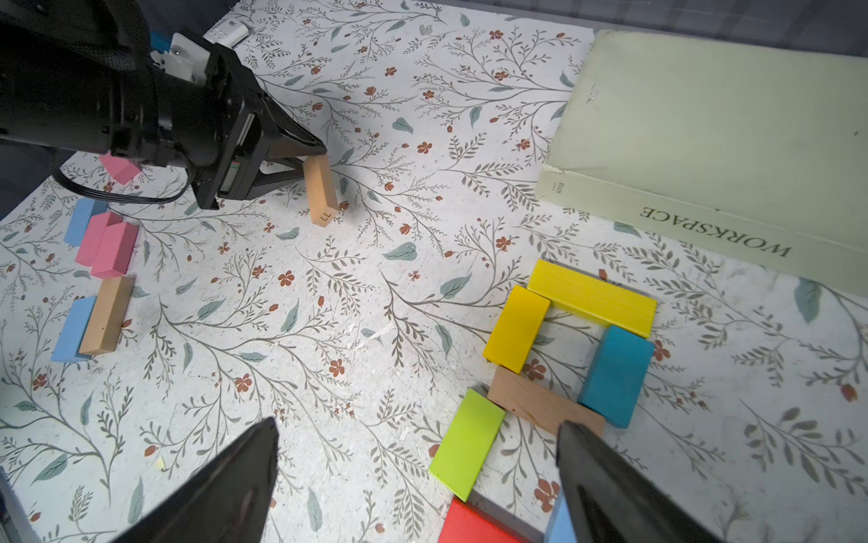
- Imagine a barrier running down the left edge of the frame. Which would be nearer to it sideways, the short yellow block at pixel (513,334) or the pale green book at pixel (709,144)?
- the short yellow block
- Which image direction, right or left, takes a centred tool toward the pale green book?
- right
- If the gripper must avoid moving toward the teal block at pixel (622,359), should it shift right or left in the camera image?
- left
- Cropping slivers off the image's upper edge, which object is lost sooner, the short yellow block at pixel (513,334) or the pale green book?
- the pale green book
- If the image were mistakenly rotated a full 360 degrees, which side of centre would the teal block at pixel (622,359) land on, left or right?
- right
